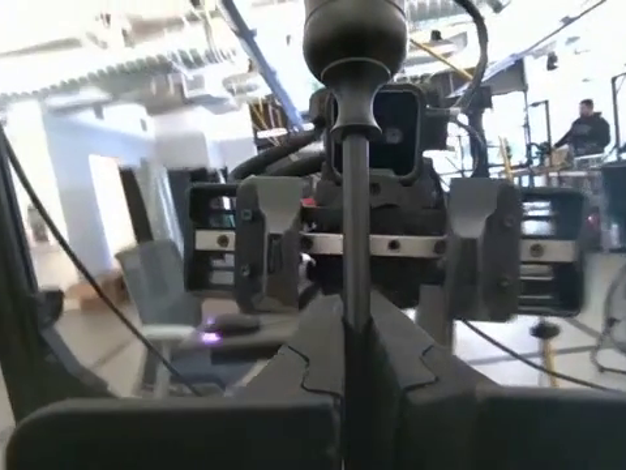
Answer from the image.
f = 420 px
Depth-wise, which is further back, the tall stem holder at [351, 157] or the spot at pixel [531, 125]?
the spot at pixel [531, 125]
